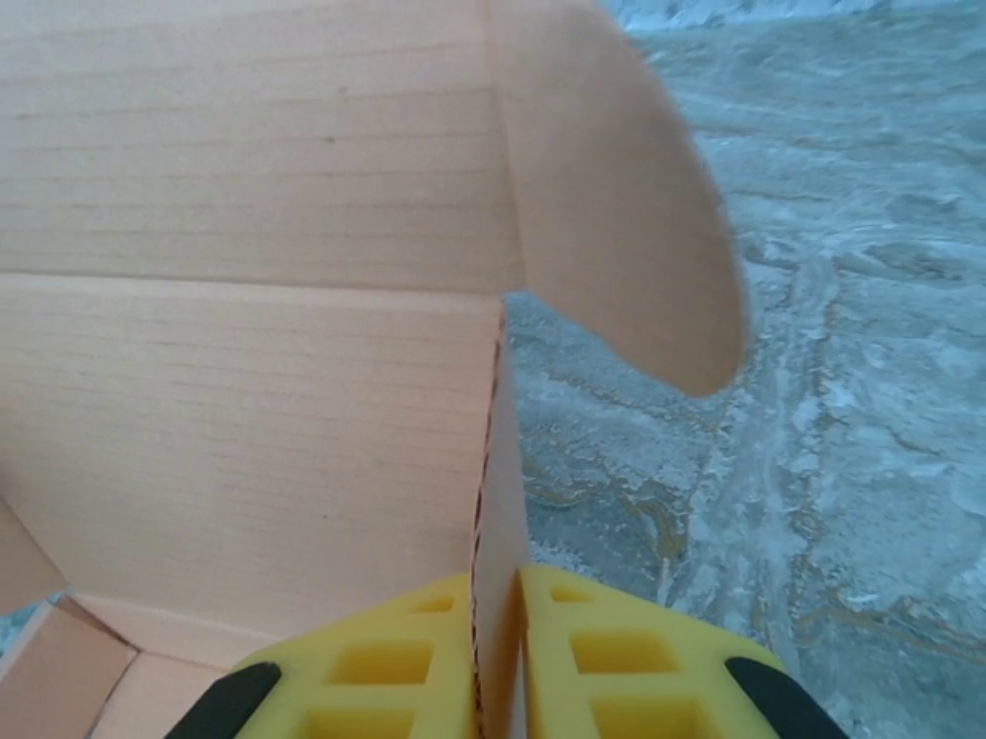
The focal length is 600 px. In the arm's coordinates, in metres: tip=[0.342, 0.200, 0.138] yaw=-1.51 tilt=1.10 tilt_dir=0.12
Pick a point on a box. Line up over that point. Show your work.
Box: pixel (275, 208)
Spot straight below the gripper: (501, 597)
Gap right in the picture ≈ -0.025 m
Gap up in the picture ≈ 0.041 m
Picture right, in the arm's axes = (cos(yaw), sin(yaw)) = (cos(-1.51), sin(-1.51)) = (0.061, -0.998)
Picture up, in the arm's axes = (-sin(yaw), cos(yaw)) = (0.998, 0.061)
Move = gap right × picture right + gap up × picture up = -0.025 × (0.061, -0.998) + 0.041 × (0.998, 0.061) = (0.039, 0.027) m
New position = tip + move = (0.342, 0.200) + (0.039, 0.027) = (0.381, 0.227) m
Length of the move = √(0.039² + 0.027²) = 0.047 m
Lined up before the move (within 0.02 m)? 0.047 ≥ 0.02, so no
